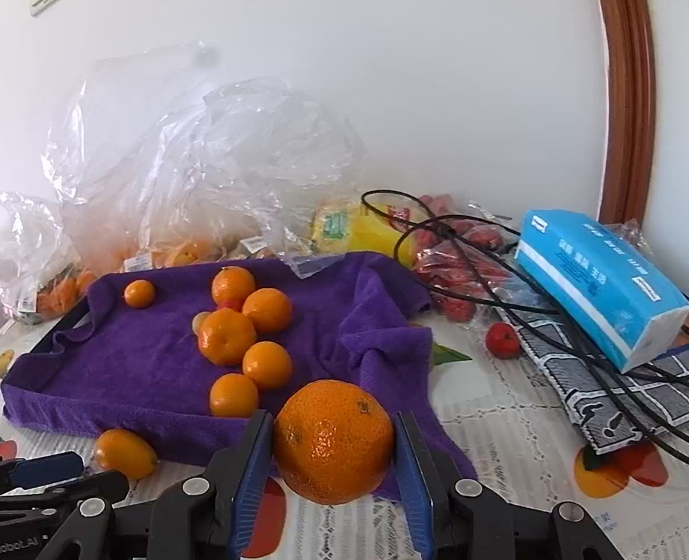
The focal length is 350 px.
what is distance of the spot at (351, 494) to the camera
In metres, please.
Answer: 0.093 metres
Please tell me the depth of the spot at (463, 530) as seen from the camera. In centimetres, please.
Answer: 6.1 centimetres
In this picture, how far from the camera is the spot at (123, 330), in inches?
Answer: 12.3 inches
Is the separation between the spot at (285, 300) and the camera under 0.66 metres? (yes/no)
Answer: Yes
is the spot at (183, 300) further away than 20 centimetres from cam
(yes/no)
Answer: Yes
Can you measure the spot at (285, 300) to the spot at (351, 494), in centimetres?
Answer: 20.8 centimetres
